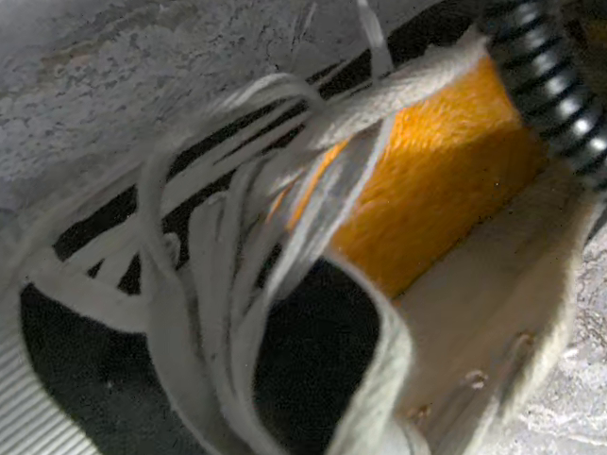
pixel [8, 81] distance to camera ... 186 mm
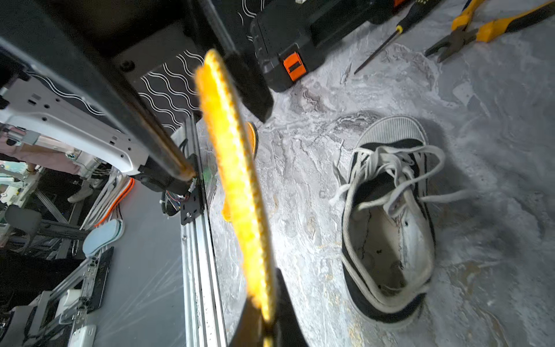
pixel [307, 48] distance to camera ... 405 mm
